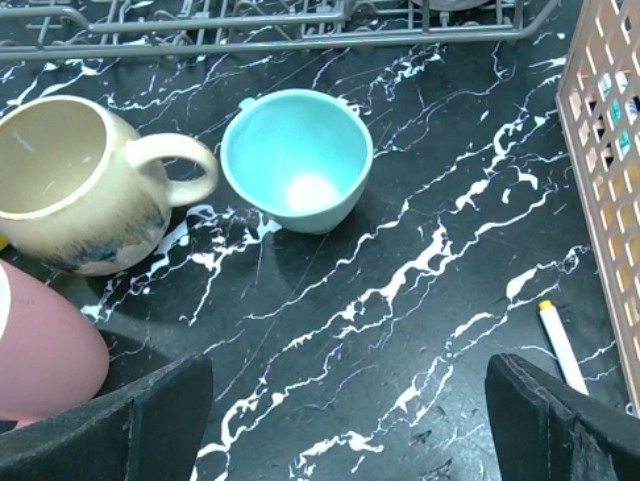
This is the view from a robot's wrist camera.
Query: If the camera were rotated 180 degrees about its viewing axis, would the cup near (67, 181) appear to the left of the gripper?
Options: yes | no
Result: no
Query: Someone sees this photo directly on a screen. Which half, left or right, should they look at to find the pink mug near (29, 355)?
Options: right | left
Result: left
